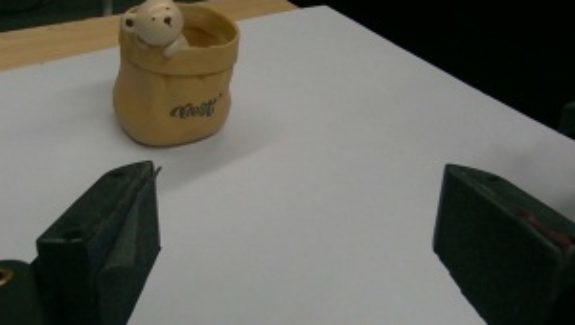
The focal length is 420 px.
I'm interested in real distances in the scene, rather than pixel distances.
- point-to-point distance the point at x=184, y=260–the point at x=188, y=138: 9.9 cm
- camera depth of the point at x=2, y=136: 26.2 cm
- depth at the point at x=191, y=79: 26.3 cm
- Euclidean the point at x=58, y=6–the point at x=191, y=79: 193.0 cm
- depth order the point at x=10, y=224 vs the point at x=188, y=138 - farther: the point at x=188, y=138
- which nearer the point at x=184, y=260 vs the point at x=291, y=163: the point at x=184, y=260
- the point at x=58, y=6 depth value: 179.9 cm
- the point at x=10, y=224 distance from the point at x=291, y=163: 18.8 cm
